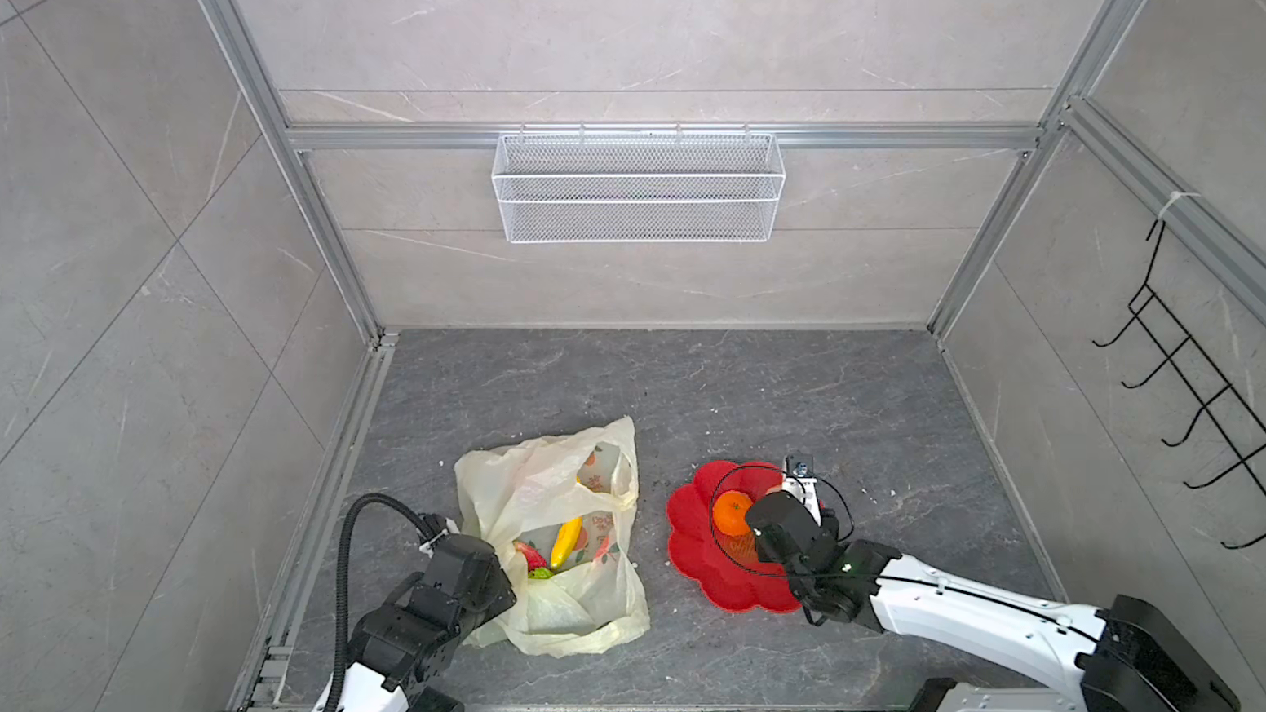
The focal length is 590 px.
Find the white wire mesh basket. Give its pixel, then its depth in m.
(544, 196), 0.952 m
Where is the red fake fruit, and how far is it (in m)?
(534, 560), 0.892 m
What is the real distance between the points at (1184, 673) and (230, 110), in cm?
121.3
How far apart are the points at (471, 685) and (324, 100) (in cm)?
88.0
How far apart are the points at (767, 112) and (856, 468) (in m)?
0.603
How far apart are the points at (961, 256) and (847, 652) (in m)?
0.759
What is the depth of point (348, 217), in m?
1.066
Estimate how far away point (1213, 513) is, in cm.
69.9
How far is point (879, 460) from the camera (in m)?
1.037
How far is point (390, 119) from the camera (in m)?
0.920
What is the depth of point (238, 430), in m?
0.861
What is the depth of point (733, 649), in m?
0.835
